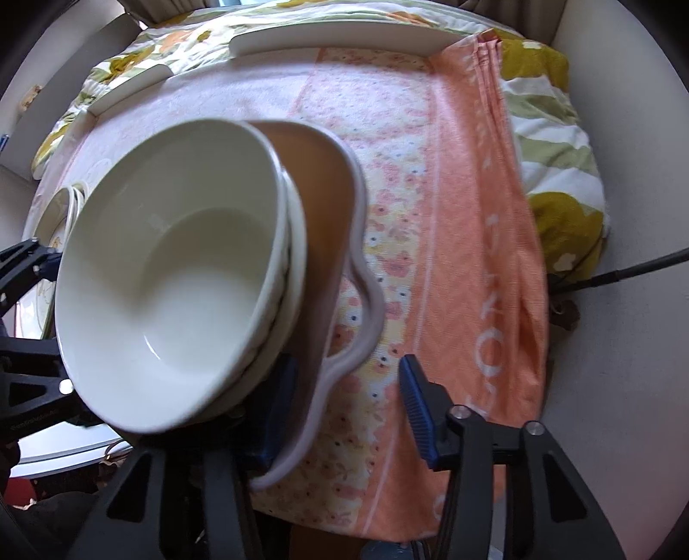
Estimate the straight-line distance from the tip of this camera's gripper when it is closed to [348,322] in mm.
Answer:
23

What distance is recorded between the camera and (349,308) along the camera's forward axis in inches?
5.31

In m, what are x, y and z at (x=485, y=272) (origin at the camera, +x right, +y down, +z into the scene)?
(0.076, -0.012, 0.130)

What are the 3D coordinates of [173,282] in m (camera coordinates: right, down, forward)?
(-0.079, -0.005, 0.102)

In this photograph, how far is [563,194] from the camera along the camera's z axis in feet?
0.979

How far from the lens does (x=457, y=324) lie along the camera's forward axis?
0.128 meters

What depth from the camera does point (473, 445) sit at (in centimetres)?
6.0

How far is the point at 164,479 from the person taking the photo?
0.045m

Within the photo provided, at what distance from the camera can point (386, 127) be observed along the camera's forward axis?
0.156m

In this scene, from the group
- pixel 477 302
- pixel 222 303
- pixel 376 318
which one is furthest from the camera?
pixel 477 302

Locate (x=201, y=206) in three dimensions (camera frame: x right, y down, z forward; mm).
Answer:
(-66, -40, 103)

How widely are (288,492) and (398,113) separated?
257 mm

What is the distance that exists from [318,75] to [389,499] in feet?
1.045

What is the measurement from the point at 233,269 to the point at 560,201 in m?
0.461

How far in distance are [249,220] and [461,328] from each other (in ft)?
0.372

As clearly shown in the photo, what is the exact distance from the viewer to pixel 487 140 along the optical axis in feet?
0.390

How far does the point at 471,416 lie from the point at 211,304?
105 millimetres

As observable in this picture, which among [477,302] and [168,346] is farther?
[477,302]

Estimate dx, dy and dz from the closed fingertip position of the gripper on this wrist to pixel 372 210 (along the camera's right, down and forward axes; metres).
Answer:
(0.014, -0.083, 0.015)

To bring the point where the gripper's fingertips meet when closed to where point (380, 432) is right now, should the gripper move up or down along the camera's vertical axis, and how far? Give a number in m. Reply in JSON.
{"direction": "down", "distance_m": 0.035}

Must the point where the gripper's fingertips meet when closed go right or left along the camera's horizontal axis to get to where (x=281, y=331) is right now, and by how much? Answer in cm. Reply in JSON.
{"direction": "left", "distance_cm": 1.9}

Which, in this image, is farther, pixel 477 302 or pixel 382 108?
pixel 382 108

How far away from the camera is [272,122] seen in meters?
0.090

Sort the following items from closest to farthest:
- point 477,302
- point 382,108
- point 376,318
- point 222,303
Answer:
point 376,318 → point 222,303 → point 477,302 → point 382,108

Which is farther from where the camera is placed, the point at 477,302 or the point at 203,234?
the point at 477,302

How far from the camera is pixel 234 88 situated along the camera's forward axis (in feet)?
0.602

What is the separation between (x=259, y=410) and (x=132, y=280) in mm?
94
